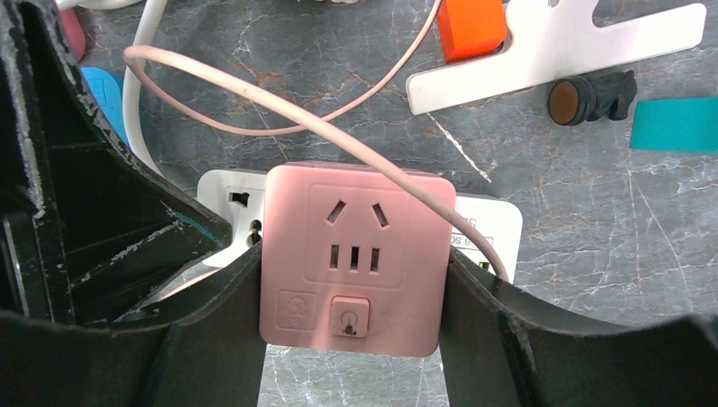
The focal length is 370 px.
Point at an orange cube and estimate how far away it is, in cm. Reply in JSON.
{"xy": [470, 19], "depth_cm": 17.0}
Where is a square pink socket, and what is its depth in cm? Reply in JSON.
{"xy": [355, 242], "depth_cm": 11.4}
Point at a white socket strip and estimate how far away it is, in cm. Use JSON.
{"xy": [492, 215], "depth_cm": 17.4}
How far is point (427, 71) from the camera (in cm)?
18.9
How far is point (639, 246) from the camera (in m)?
0.201
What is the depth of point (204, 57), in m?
0.203
